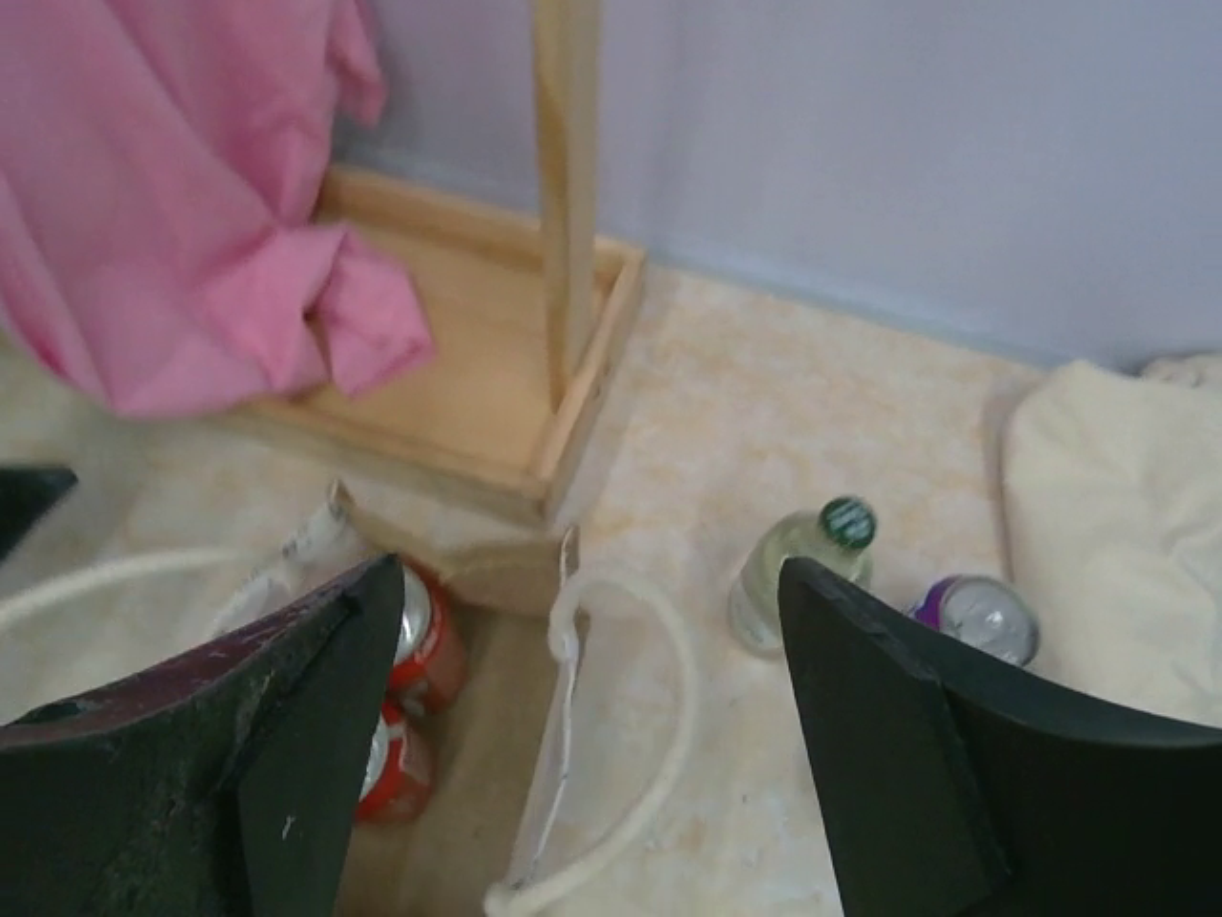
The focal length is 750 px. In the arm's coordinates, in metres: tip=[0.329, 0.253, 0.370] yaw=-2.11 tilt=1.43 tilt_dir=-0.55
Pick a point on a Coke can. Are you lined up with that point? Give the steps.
Coke can: pixel (430, 658)
Going straight down, the gripper lands at: (577, 807)
Offset right in the image ≈ -0.077 m
Offset up in the image ≈ 0.057 m
Image right, in the arm's axes = (cos(yaw), sin(yaw)) = (cos(-2.11), sin(-2.11)) = (-0.513, -0.858)
Image up, in the arm's axes = (-sin(yaw), cos(yaw)) = (0.858, -0.513)
Move = offset right · image right + offset up · image up = -0.077 · (-0.513, -0.858) + 0.057 · (0.858, -0.513) = (0.088, 0.037) m
Goal = tip + move = (0.329, 0.253) + (0.088, 0.037) = (0.417, 0.290) m
Distance to move = √(0.088² + 0.037²) = 0.095 m
Lined up (within 0.02 m)? 0.095 ≥ 0.02, so no
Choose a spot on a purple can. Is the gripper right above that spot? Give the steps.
Purple can: pixel (982, 612)
Going straight down, the gripper lands at: (577, 807)
Offset right in the image ≈ 0.212 m
Offset up in the image ≈ 0.079 m
Image right, in the arm's axes = (cos(yaw), sin(yaw)) = (cos(-2.11), sin(-2.11)) = (-0.513, -0.858)
Image up, in the arm's axes = (-sin(yaw), cos(yaw)) = (0.858, -0.513)
Move = offset right · image right + offset up · image up = 0.212 · (-0.513, -0.858) + 0.079 · (0.858, -0.513) = (-0.041, -0.222) m
Goal = tip + move = (0.329, 0.253) + (-0.041, -0.222) = (0.288, 0.031) m
Distance to move = √((-0.041)² + (-0.222)²) = 0.226 m
Lined up (within 0.02 m)? 0.226 ≥ 0.02, so no
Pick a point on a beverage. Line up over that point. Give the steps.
Beverage: pixel (833, 535)
Going straight down, the gripper lands at: (577, 807)
Offset right in the image ≈ 0.118 m
Offset up in the image ≈ 0.096 m
Image right, in the arm's axes = (cos(yaw), sin(yaw)) = (cos(-2.11), sin(-2.11)) = (-0.513, -0.858)
Image up, in the arm's axes = (-sin(yaw), cos(yaw)) = (0.858, -0.513)
Move = offset right · image right + offset up · image up = 0.118 · (-0.513, -0.858) + 0.096 · (0.858, -0.513) = (0.022, -0.150) m
Goal = tip + move = (0.329, 0.253) + (0.022, -0.150) = (0.351, 0.103) m
Distance to move = √(0.022² + (-0.150)²) = 0.152 m
Lined up to begin with (within 0.02 m)? 0.152 ≥ 0.02, so no
